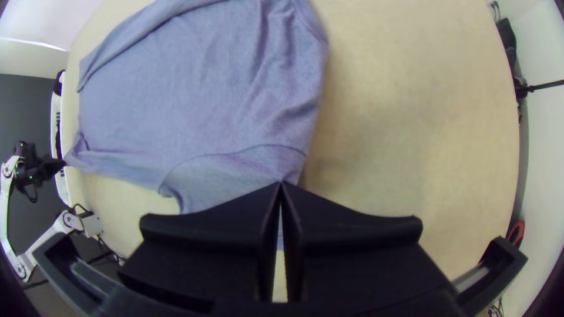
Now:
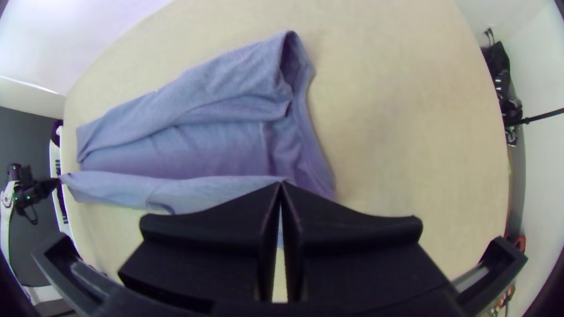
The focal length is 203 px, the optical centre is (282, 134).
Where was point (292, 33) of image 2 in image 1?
out of view
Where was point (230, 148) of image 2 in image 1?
[227, 20]
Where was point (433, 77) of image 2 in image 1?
out of view
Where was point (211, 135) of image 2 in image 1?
[211, 14]
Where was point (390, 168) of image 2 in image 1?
[384, 33]
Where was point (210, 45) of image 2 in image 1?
out of view
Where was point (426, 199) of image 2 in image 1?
[428, 72]
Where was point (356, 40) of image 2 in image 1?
out of view
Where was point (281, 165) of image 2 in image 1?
[274, 26]
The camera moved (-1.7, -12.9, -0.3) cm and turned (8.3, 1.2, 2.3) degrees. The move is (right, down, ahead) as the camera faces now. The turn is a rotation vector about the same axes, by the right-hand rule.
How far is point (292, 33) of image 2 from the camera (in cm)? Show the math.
Same point in image 1: out of view, so can't triangulate
Depth by eye ≈ 21.3 cm
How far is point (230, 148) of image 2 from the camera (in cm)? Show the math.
Same point in image 1: (227, 20)
Lens distortion: too large to triangulate
Depth by eye ≈ 24.8 cm
